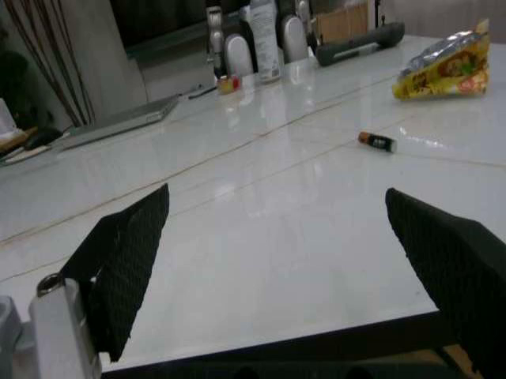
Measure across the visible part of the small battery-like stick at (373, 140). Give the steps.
True size ≈ 4.0 cm
Edges: (358, 136), (394, 146)
Apparent size = √((394 − 358)² + (146 − 136)²) = 37 px
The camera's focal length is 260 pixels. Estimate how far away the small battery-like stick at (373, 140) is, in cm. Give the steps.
Distance from the camera = focal length × true size ÷ apparent size = 260 × 4.0 ÷ 37 = 28.1 cm
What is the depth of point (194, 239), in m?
0.241
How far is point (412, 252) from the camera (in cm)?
10.2
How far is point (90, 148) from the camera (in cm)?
61.5
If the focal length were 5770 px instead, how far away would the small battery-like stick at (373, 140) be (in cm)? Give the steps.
Distance from the camera = focal length × true size ÷ apparent size = 5770 × 4.0 ÷ 37 = 623.8 cm
